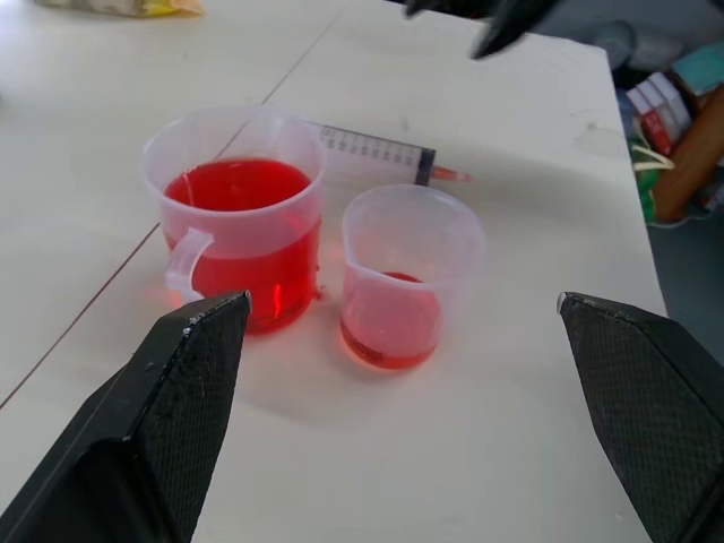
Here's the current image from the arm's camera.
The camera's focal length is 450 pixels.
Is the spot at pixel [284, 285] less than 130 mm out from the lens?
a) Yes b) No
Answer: b
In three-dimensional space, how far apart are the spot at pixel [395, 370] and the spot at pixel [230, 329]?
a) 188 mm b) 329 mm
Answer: a
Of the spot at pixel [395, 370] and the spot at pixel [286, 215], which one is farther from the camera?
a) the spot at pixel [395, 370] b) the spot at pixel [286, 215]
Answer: a
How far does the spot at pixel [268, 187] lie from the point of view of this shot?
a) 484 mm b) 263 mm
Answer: b
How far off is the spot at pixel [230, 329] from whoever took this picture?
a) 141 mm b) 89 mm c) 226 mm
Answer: b
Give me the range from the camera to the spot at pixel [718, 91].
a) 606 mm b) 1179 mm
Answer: b
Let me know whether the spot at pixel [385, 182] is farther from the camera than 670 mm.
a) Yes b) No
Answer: b
